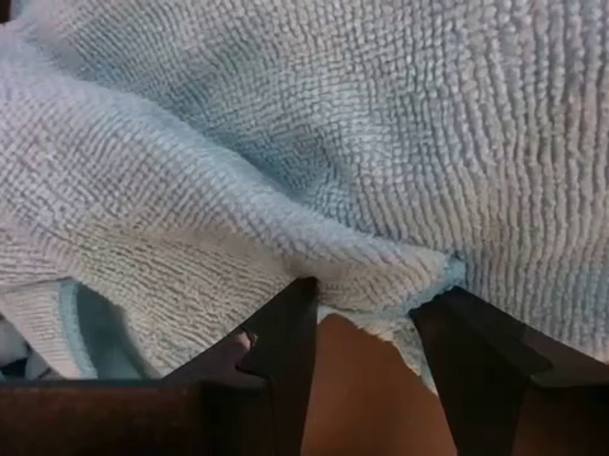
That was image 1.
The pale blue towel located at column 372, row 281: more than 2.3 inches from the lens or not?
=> yes
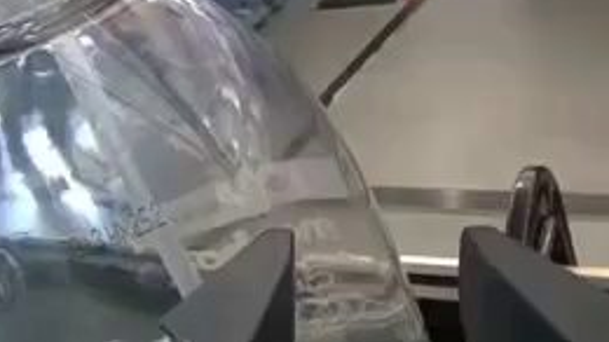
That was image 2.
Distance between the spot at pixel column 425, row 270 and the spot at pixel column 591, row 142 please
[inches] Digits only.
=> 60.8
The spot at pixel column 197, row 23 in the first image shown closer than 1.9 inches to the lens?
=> no
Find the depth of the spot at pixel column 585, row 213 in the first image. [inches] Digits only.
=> 3.1
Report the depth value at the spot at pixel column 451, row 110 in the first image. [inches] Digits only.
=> 3.2
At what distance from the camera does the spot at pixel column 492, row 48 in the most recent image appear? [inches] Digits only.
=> 89.1
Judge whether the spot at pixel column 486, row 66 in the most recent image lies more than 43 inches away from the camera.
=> yes
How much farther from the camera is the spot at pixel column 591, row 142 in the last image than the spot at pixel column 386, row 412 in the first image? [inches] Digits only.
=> 62.5
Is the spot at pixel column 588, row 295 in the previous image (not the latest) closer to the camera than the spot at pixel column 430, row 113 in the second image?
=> yes
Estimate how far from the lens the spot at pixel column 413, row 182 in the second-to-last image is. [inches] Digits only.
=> 3.4
